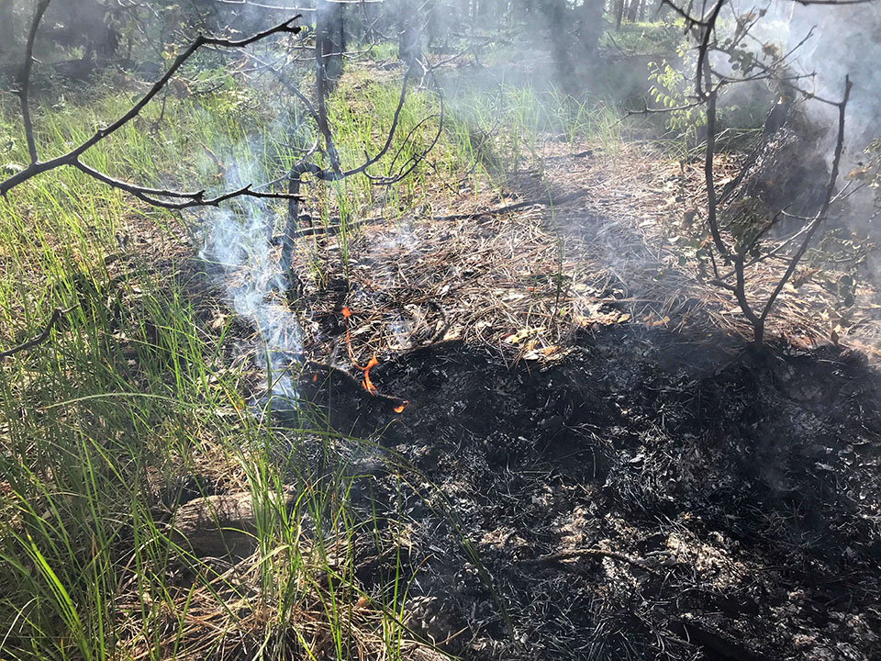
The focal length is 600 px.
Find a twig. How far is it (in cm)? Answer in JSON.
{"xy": [590, 553], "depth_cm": 125.9}
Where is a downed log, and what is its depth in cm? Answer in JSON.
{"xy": [224, 523], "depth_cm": 133.2}
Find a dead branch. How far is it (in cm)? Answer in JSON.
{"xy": [824, 207], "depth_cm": 137.6}
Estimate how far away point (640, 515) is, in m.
1.311
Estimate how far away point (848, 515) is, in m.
1.249
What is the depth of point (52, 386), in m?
1.497
